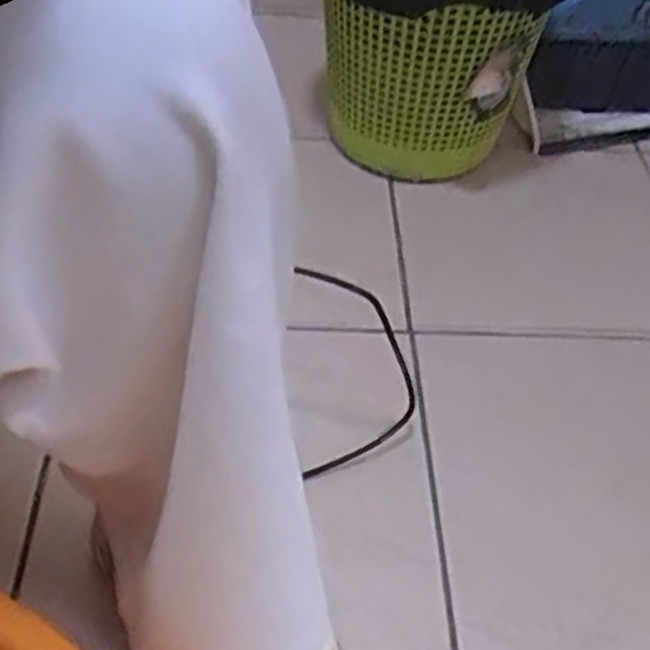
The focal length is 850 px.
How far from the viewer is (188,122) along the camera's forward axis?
0.228 meters

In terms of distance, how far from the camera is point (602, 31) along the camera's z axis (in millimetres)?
1273

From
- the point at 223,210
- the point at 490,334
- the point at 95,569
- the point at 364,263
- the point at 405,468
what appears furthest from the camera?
the point at 364,263

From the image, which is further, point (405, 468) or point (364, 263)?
point (364, 263)

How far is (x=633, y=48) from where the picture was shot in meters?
1.213

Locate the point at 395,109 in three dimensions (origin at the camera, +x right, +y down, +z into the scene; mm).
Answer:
(75, -227, 895)

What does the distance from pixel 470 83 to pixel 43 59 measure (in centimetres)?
72.2

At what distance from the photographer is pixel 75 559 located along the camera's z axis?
2.010 ft

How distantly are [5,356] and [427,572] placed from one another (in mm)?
450

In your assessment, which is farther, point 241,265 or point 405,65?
point 405,65

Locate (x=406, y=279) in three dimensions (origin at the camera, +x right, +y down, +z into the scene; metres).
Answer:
(0.082, -0.046, 0.861)

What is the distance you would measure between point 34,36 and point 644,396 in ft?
2.203

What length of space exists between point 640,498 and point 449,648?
21.0 centimetres

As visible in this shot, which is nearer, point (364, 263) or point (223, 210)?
point (223, 210)

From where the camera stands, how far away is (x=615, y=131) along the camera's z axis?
1.151 metres

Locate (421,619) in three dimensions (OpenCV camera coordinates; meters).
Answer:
(0.067, 0.206, 0.608)

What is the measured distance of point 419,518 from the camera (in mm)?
666

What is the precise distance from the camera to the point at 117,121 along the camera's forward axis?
222mm

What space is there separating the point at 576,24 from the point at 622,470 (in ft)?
2.809

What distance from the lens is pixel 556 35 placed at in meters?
1.314

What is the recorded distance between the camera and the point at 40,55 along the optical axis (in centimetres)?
21.8

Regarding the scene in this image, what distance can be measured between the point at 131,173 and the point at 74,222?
0.022 m

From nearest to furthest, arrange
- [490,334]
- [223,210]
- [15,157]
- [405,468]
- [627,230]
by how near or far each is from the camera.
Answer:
1. [15,157]
2. [223,210]
3. [405,468]
4. [490,334]
5. [627,230]
